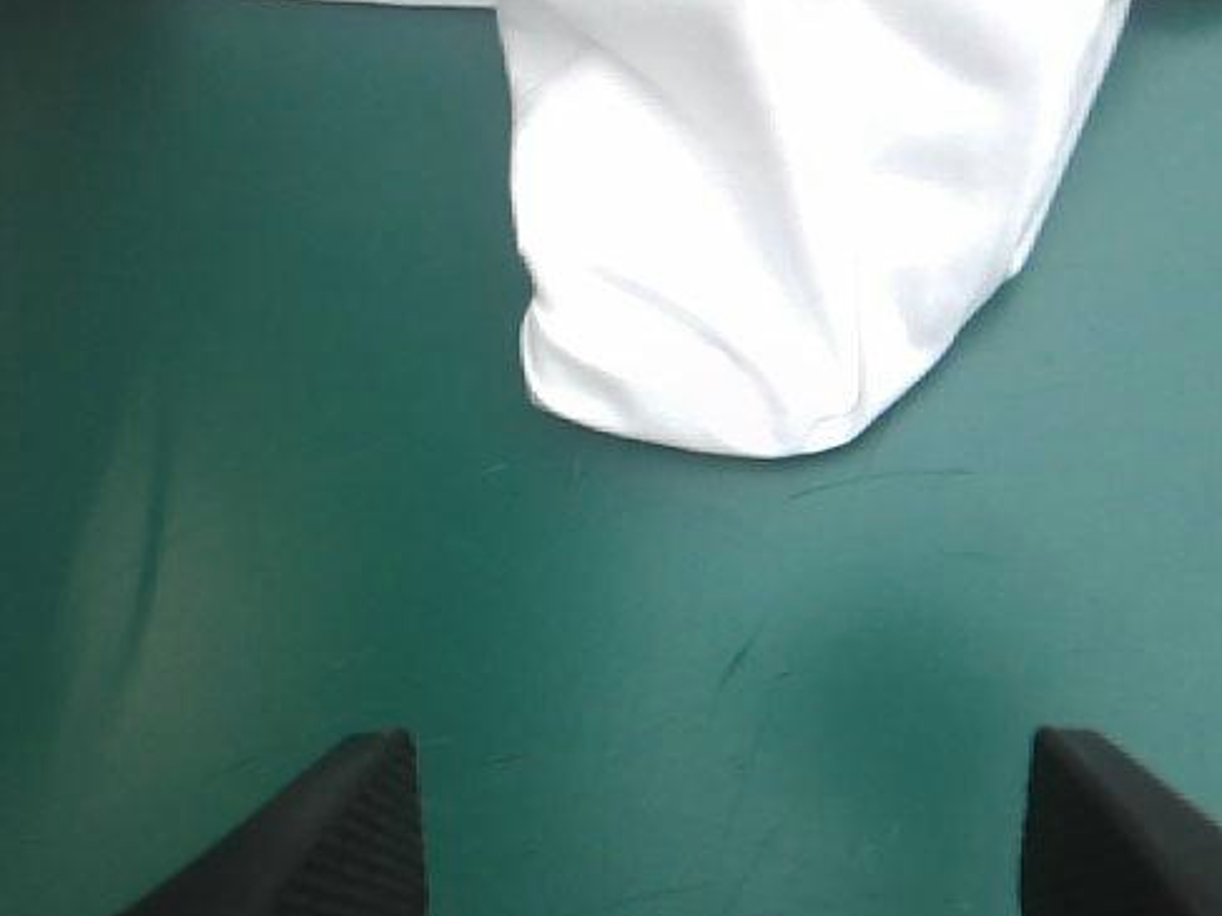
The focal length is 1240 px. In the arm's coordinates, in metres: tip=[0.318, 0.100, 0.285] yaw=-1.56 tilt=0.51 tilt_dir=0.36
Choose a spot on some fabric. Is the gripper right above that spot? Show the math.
Fabric: at (789, 156)
Going straight down, the gripper lands at: (851, 710)
Offset right in the image ≈ -0.015 m
Offset up in the image ≈ 0.137 m
Image right, in the arm's axes = (cos(yaw), sin(yaw)) = (cos(-1.56), sin(-1.56)) = (0.011, -1.000)
Image up, in the arm's axes = (-sin(yaw), cos(yaw)) = (1.000, 0.011)
Move = offset right × image right + offset up × image up = -0.015 × (0.011, -1.000) + 0.137 × (1.000, 0.011) = (0.137, 0.017) m
New position = tip + move = (0.318, 0.100) + (0.137, 0.017) = (0.455, 0.117) m
Distance to move = √(0.137² + 0.017²) = 0.138 m
Lined up (within 0.02 m)? 0.138 ≥ 0.02, so no
